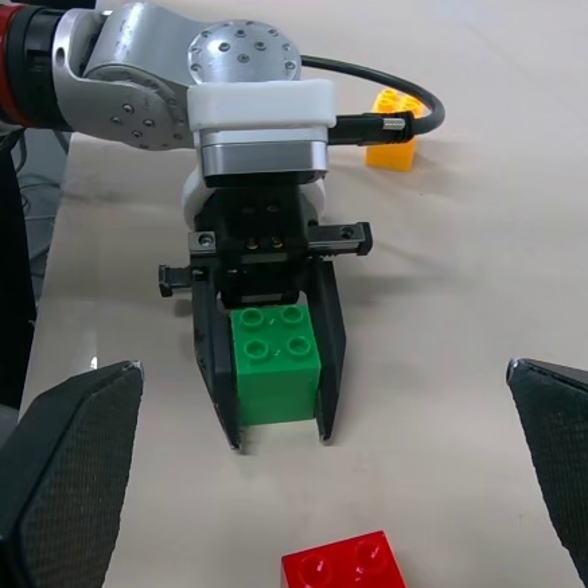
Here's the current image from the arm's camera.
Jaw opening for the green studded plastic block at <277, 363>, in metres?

0.030 metres.

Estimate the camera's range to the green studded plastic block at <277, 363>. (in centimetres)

19.2 centimetres.

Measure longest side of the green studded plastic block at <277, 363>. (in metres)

0.045 metres.

